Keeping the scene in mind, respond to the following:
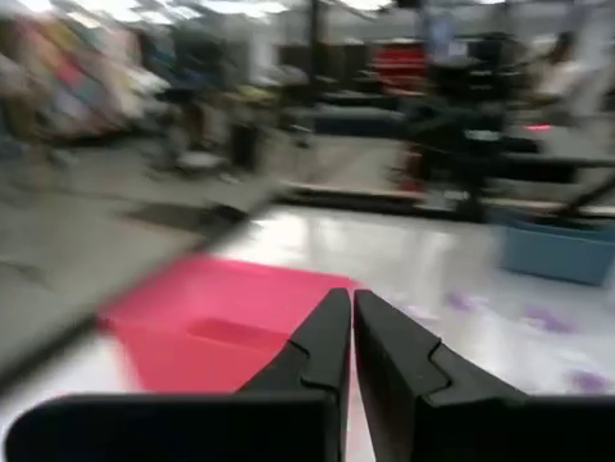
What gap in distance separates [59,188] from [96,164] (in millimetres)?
515

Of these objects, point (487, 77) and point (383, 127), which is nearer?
point (487, 77)

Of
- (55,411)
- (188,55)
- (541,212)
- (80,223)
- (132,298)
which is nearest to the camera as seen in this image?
(55,411)

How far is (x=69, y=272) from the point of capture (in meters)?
2.460

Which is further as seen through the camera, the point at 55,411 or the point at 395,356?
the point at 395,356

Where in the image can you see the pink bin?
[226, 336]

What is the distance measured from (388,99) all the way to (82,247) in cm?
245.7

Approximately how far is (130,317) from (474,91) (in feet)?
1.632

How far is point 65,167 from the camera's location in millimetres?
4269

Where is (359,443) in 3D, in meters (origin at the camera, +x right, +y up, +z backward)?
(0.035, -0.144, -0.279)

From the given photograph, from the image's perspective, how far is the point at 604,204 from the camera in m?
0.703

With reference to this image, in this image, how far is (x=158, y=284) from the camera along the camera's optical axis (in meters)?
0.377

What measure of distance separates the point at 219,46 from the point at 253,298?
158.36 inches

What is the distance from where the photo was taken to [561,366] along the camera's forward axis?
1.128ft

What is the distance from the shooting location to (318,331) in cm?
7.9

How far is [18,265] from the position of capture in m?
2.582

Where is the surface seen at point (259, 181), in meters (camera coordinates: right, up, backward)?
(-0.468, 0.480, -4.069)

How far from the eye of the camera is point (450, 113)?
0.550m
